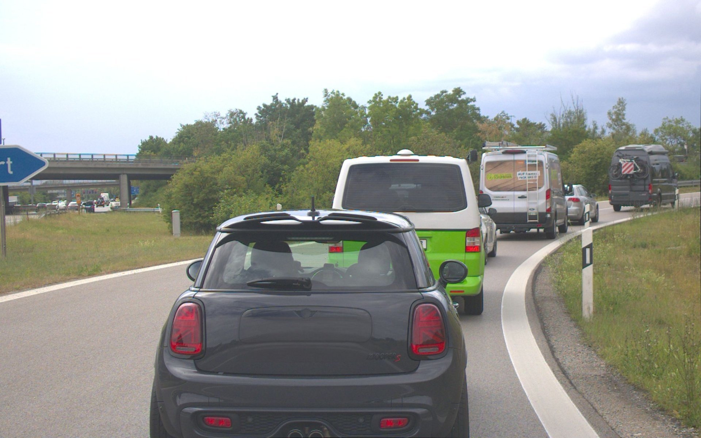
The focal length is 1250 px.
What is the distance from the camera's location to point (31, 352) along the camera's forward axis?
39.1 feet

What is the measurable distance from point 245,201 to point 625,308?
44.1 meters

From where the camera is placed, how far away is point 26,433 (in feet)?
26.2

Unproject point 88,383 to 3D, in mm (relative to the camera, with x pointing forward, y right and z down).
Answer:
(9994, -2070, 1339)

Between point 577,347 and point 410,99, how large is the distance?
63.8 meters

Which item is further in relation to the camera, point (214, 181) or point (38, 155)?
point (214, 181)

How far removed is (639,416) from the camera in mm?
8959

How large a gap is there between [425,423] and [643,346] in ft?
18.4

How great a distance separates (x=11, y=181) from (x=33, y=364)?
20.2m

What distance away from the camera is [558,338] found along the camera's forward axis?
13396 mm

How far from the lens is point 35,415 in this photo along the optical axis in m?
8.65

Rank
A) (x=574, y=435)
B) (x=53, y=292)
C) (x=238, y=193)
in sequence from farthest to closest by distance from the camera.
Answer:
(x=238, y=193) → (x=53, y=292) → (x=574, y=435)

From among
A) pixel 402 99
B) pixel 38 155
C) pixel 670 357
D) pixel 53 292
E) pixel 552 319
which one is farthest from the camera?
pixel 402 99

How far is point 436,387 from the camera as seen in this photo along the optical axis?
646 centimetres

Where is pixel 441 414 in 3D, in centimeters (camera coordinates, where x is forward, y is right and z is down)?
(633, 47, 101)

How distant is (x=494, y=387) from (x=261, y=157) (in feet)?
201

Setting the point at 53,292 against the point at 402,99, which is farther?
the point at 402,99

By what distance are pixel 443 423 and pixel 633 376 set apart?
4.73 metres

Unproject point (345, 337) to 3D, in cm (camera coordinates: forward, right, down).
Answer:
(643, -1, 63)

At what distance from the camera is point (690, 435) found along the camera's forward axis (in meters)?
8.16

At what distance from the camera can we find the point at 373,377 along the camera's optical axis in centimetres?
636

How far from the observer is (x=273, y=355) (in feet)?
21.2

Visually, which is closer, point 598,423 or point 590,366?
point 598,423
